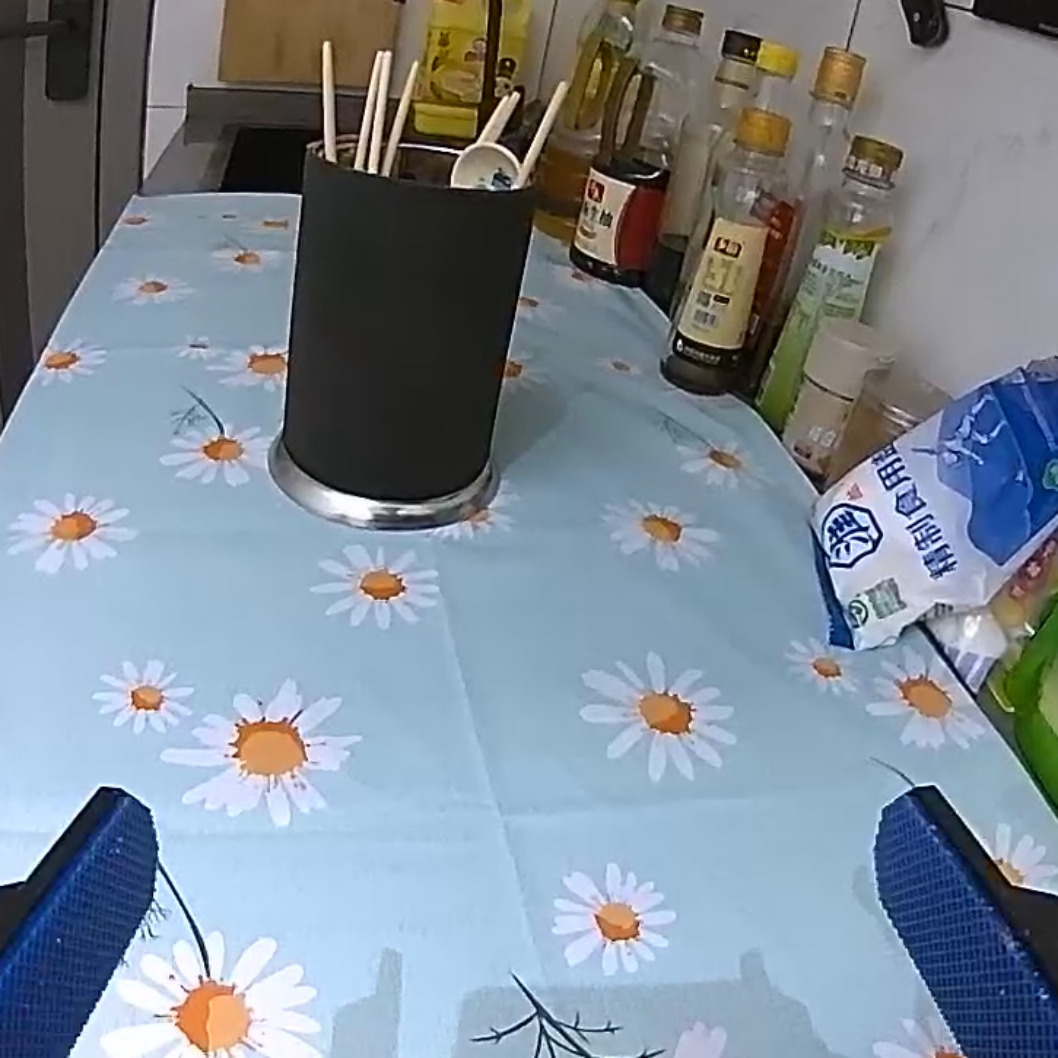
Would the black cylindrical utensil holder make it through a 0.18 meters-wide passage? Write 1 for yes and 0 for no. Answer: 1
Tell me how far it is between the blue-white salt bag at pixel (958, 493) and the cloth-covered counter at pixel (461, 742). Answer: ~0.274 meters.
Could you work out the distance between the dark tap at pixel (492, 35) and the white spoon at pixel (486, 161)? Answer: ~0.833 meters.
